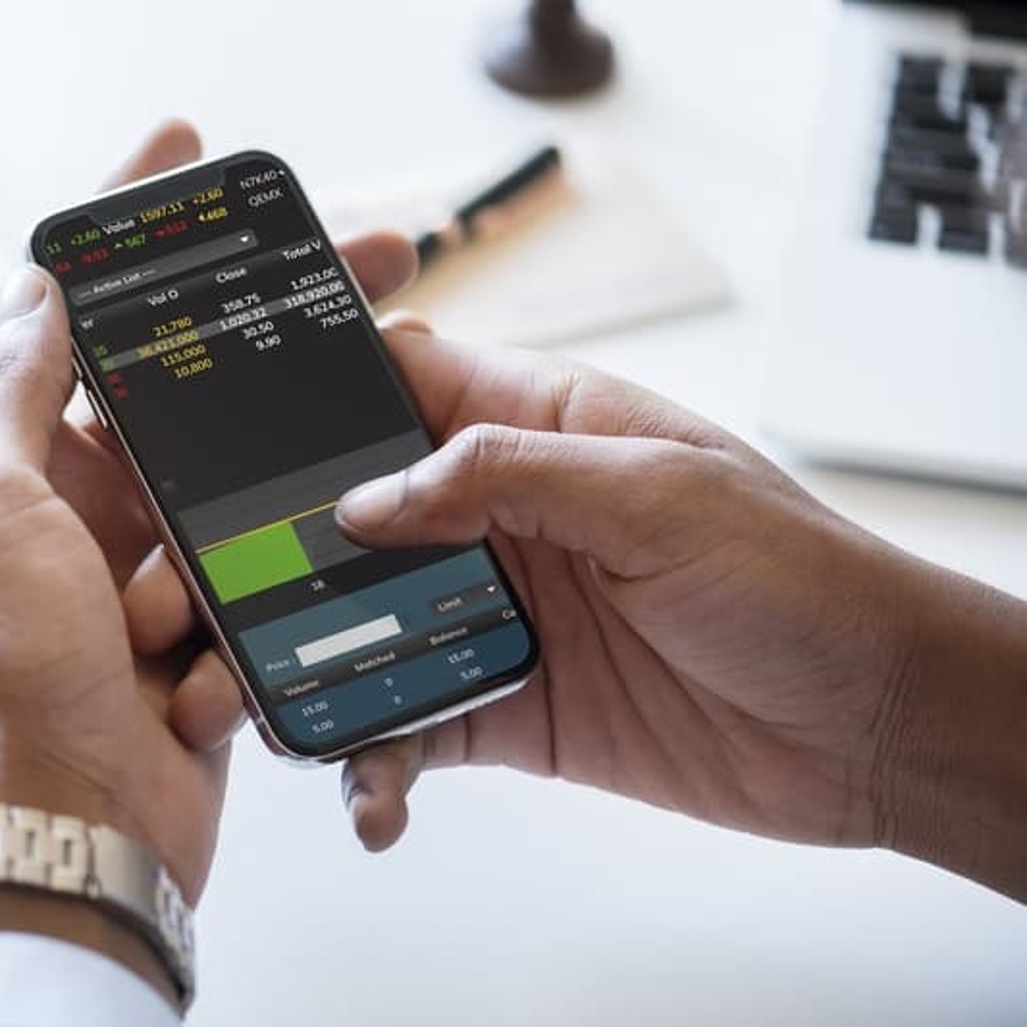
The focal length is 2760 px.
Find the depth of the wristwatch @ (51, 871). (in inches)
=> Around 23.5 inches.
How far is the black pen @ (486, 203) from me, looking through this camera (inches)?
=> Somewhere near 33.1 inches.
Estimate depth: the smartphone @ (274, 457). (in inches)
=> 26.7 inches from the camera.
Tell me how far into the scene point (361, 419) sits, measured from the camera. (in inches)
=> About 27.1 inches from the camera.
